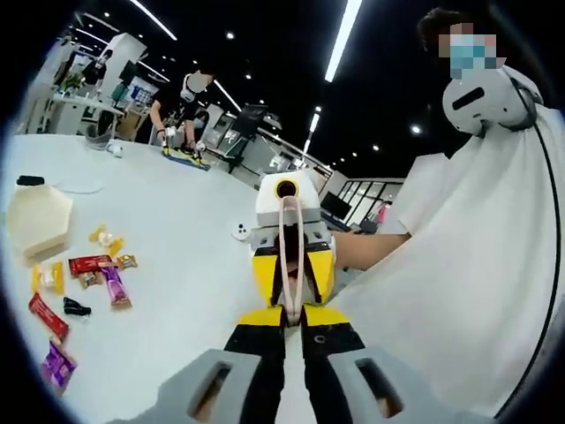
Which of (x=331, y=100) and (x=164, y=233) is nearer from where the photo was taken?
(x=164, y=233)

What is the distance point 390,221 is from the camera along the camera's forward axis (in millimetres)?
2377

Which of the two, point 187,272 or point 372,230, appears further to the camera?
point 372,230

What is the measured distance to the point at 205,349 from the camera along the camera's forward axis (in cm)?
20.9

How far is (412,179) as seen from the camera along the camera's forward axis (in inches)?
95.70

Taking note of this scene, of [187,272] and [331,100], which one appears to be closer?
[187,272]

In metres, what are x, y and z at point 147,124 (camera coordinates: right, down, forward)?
(-1.112, -0.736, 1.018)

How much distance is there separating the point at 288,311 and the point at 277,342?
0.107 ft

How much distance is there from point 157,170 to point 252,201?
2.165 feet

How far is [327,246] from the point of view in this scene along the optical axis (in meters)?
0.15

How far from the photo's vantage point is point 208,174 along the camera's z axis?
1241 mm

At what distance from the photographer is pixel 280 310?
0.312 feet

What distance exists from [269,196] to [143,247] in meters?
0.31

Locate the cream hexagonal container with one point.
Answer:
(37,220)

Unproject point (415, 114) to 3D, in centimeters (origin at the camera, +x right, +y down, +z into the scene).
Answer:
(199.6, -162.6, 210.5)

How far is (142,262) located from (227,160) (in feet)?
5.99

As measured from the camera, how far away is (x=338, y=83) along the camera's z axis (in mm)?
2619

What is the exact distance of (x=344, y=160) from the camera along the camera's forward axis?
5.63 metres
